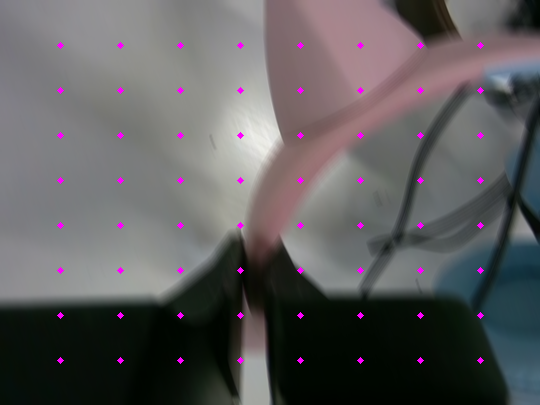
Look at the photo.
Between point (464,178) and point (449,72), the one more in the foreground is point (449,72).
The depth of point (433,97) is 89 millimetres.
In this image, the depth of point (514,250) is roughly 171 millimetres.
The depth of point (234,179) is 209 millimetres.
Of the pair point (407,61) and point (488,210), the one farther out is point (488,210).
